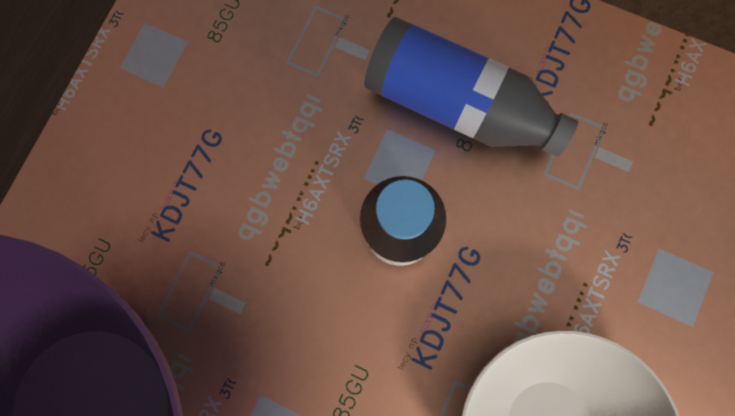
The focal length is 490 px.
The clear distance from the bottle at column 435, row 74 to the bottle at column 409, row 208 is 2.4 inches.
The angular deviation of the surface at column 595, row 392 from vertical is 58 deg.
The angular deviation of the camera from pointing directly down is 9 deg.
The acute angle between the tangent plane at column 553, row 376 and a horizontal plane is 30 deg.
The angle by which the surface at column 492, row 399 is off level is 35 deg.
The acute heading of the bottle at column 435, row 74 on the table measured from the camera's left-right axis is 27 deg.
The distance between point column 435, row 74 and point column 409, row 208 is 5.4 inches.
